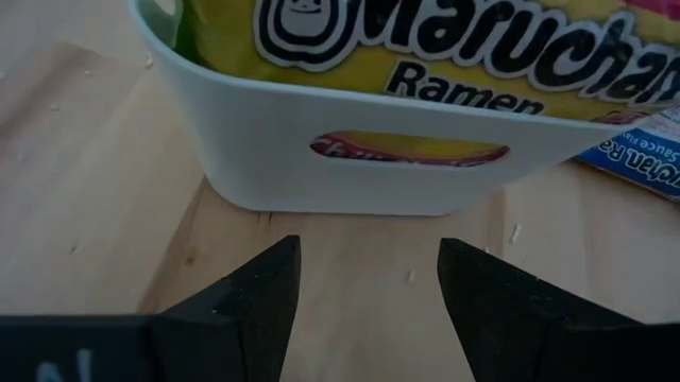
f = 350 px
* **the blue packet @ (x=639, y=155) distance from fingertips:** 17.6 cm.
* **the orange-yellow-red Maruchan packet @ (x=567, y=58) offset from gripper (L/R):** 3.4 cm to the right.
